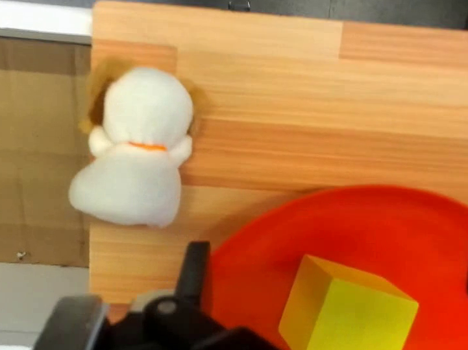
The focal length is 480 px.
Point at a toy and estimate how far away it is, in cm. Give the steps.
Position in the image: (135, 166)
Edge pixels: (115, 224), (166, 72)
Apparent size = sqrt((166 - 115)^2 + (224 - 72)^2) = 160 px
Real size: about 7.2 cm
Depth = focal length * real size / apparent size = 480 * 7.2 / 160 = 21.6 cm
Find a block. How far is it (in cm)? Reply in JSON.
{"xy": [362, 315], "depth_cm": 19.8}
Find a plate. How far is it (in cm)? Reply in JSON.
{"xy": [398, 226], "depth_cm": 24.2}
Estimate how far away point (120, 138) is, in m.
0.21
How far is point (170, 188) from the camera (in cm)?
22.0
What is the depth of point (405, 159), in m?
0.24
